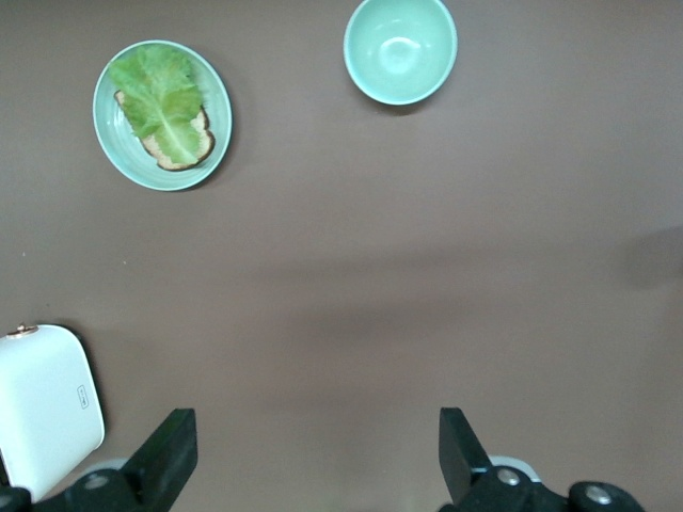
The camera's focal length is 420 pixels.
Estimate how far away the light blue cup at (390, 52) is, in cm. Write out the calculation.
True span ~ 13.7 cm
Edge pixels: (344, 52), (456, 52)
Apparent span = 456 - 344 = 112 px
Depth = focal length * true span / apparent span = 420 * 13.7 / 112 = 51.4 cm
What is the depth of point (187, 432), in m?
0.143
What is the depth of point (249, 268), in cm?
63.1
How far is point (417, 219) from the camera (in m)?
0.592
